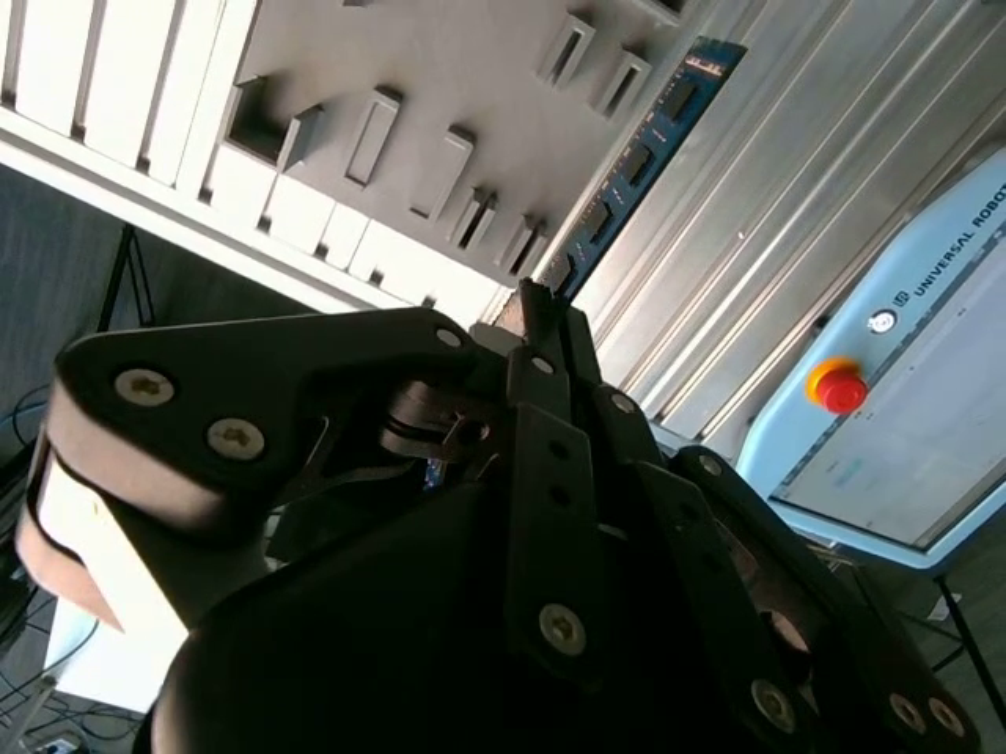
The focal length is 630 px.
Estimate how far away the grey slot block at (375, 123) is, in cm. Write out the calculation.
Physical size ≈ 5.7 cm
Opposite edges: (352, 180), (390, 89)
Size in pixels = √((390 − 352)² + (180 − 89)²) = 99 px
Depth = focal length × physical size ÷ size in pixels = 630 × 5.7 ÷ 99 = 36.3 cm
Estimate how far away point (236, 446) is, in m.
0.073
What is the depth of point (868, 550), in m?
0.504
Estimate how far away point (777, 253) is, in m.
0.412
